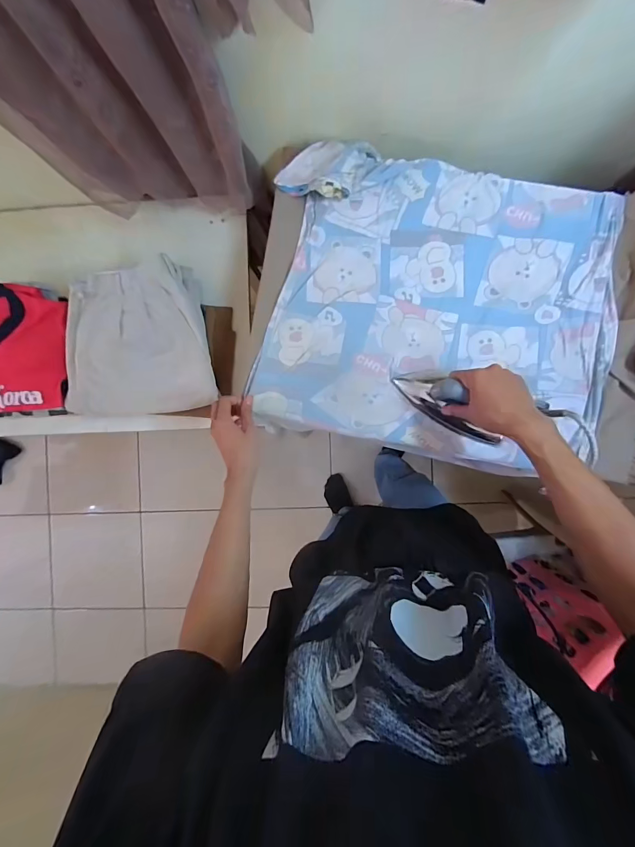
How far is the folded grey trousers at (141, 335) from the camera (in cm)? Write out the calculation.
Opposite edges: (160, 254), (160, 414)
Actual size ≈ 30.5 cm
Size in pixels = 414 − 254 = 160 px
Focal length ≈ 360 px
Depth = focal length × actual size ÷ size in pixels = 360 × 30.5 ÷ 160 = 68.6 cm
